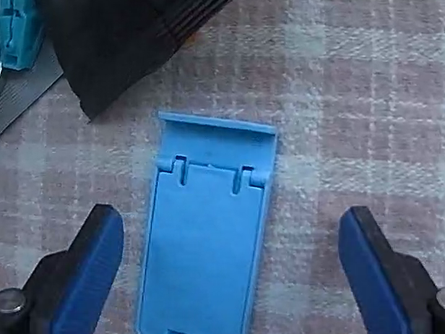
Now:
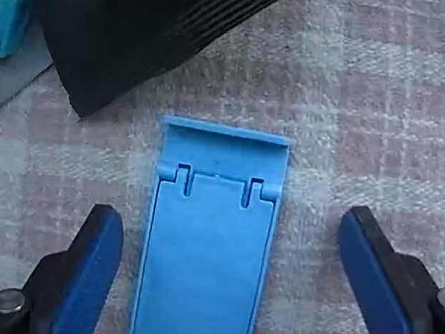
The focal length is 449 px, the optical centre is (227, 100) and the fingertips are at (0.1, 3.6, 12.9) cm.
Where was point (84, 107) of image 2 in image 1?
[91, 109]
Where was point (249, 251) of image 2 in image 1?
[242, 236]
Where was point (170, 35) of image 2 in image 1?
[151, 39]
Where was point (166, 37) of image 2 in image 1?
[147, 41]
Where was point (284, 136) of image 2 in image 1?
[271, 126]
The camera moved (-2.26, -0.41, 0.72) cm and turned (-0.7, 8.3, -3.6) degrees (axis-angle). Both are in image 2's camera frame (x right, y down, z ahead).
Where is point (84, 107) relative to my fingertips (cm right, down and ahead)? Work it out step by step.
Same point in image 1: (91, 109)
Lens distortion: small
With the camera's turn undone = (91, 109) rotated by (0.7, -8.3, 3.6) degrees = (16, 93)
Parallax in x = 16 - 84 = -68 px
Pixels from centre = 16 - 227 = -211 px
Depth = (focal length × move right - pixels from centre × move ahead) / parallax = (449 × (-2.26) - (-211) × 0.72) / (-68) = (-1014.74 - (-151.92)) / (-68) = -862.82 / (-68) = 12.7 cm
Right of the camera ≈ -4.2 cm
Down from the camera ≈ 0.2 cm
Offset = (right, down, depth) - fingertips = (-4.2, 0.2, 12.7) - (0.1, 3.6, 12.9) = (-4.3, -3.4, -0.2) cm
Is that point where the fingertips would close? no
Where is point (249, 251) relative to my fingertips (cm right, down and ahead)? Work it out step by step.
Same point in image 1: (242, 236)
Lens distortion: small
With the camera's turn undone = (242, 236) rotated by (0.7, -8.3, 3.6) degrees = (168, 230)
Parallax in x = 168 - 249 = -81 px
Pixels from centre = 168 - 227 = -59 px
Depth = (focal length × move right - pixels from centre × move ahead) / parallax = (449 × (-2.26) - (-59) × 0.72) / (-81) = (-1014.74 - (-42.48)) / (-81) = -972.26 / (-81) = 12.0 cm
Right of the camera ≈ 0.6 cm
Down from the camera ≈ 4.2 cm
Offset = (right, down, depth) - fingertips = (0.6, 4.2, 12.0) - (0.1, 3.6, 12.9) = (0.5, 0.6, -0.9) cm
Is that point where the fingertips would close? yes
